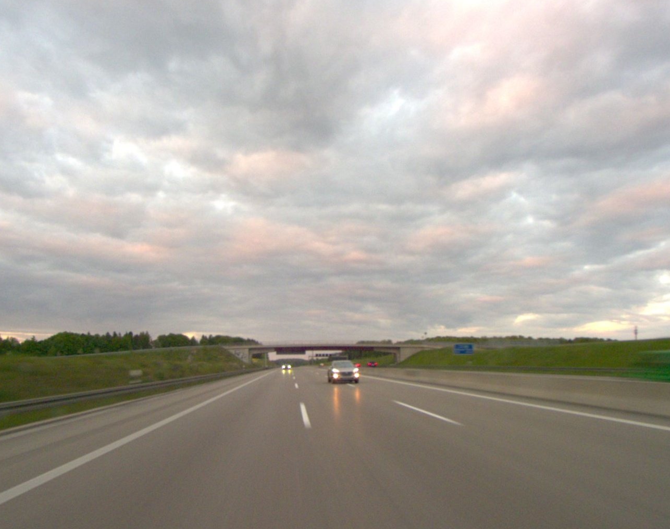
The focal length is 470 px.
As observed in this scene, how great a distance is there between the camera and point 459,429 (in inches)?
427

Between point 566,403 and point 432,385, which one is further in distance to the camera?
point 432,385

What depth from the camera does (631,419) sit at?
12.3 meters

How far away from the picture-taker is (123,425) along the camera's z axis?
12358 mm

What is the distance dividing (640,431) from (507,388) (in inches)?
379

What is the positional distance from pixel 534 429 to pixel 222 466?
741 centimetres

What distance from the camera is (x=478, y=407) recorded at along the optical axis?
15.7 m

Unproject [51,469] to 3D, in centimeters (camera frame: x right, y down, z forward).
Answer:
(-464, 328, 678)

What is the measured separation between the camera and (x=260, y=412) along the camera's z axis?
49.9 ft

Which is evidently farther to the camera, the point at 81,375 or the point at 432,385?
the point at 432,385

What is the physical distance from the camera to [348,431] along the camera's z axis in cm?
1070

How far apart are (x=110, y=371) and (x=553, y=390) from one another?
22.6 metres

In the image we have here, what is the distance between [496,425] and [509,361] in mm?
64463

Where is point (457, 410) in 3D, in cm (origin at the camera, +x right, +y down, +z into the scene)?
(383, 465, 1497)

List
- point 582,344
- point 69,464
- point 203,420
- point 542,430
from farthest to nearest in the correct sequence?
point 582,344 > point 203,420 > point 542,430 > point 69,464

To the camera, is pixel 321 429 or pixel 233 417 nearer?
pixel 321 429

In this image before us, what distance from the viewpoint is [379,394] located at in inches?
870

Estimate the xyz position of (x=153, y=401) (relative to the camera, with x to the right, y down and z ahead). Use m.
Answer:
(-8.50, 6.26, 20.60)

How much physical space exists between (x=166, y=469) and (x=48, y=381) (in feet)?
49.5

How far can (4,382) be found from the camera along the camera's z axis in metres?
15.4

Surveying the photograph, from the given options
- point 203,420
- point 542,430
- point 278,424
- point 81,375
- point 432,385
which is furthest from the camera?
point 432,385

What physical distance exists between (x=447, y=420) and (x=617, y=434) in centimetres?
386

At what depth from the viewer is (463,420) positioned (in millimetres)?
12399
